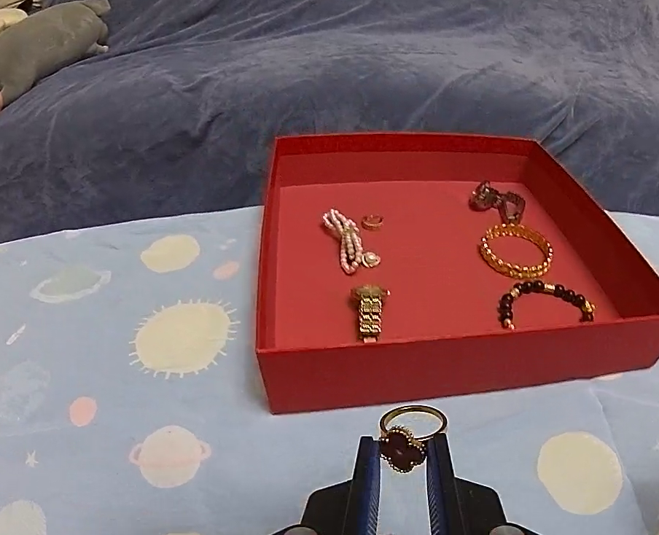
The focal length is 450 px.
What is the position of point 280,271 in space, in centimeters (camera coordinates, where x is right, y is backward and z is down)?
(-3.4, -31.3, 0.2)

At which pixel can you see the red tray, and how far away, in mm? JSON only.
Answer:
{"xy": [463, 369], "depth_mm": 213}

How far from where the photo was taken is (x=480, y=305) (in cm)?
28.3

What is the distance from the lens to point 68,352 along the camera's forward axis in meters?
0.260

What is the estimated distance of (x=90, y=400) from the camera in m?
0.231

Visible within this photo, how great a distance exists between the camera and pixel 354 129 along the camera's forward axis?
0.781 meters

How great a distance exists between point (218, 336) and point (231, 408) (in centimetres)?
5.4

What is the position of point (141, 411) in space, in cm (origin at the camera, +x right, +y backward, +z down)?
(-10.6, -22.5, 7.4)

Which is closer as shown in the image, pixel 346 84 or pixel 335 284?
pixel 335 284

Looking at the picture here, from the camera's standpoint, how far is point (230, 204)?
2.753 feet

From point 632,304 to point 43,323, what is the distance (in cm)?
41.6

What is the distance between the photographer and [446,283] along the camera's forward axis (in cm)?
30.2

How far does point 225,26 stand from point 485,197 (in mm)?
951

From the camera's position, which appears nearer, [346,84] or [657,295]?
[657,295]

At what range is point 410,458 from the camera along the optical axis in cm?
11.6

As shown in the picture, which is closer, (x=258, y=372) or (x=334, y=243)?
(x=258, y=372)

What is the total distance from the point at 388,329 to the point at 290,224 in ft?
0.434

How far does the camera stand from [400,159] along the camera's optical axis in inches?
15.67
